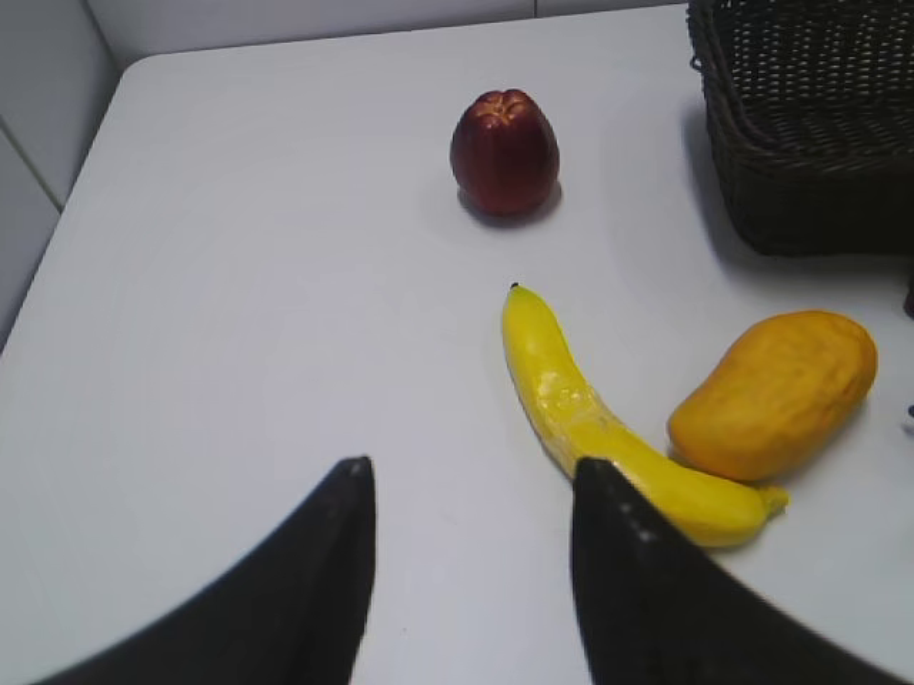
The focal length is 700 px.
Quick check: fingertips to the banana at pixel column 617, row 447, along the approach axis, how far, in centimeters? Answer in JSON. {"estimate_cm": 20.7}
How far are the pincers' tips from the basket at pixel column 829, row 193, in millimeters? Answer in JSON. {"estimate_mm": 378}
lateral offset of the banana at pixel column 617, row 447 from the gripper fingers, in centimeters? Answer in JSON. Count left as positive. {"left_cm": -7.6}
